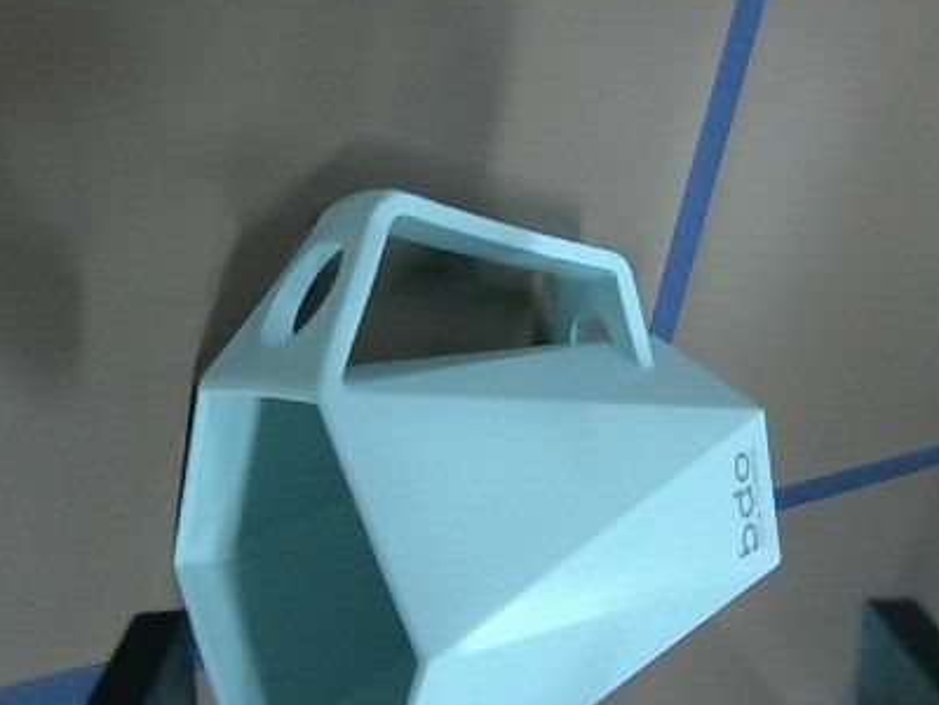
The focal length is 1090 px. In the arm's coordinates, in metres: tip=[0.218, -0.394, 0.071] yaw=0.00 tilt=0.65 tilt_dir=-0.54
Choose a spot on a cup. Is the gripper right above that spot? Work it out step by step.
Cup: pixel (477, 565)
Going straight down, the gripper lands at: (488, 598)
Offset right in the image ≈ 0.001 m
Offset up in the image ≈ 0.002 m
Image right, in the arm's axes = (cos(yaw), sin(yaw)) = (cos(0.00), sin(0.00)) = (1.000, 0.000)
Image up, in the arm's axes = (-sin(yaw), cos(yaw)) = (0.000, 1.000)
Move = offset right × image right + offset up × image up = 0.001 × (1.000, 0.000) + 0.002 × (0.000, 1.000) = (0.001, 0.002) m
New position = tip + move = (0.218, -0.394) + (0.001, 0.002) = (0.219, -0.392) m
Length of the move = √(0.001² + 0.002²) = 0.002 m
Lined up (within 0.02 m)? 0.002 < 0.02, so yes
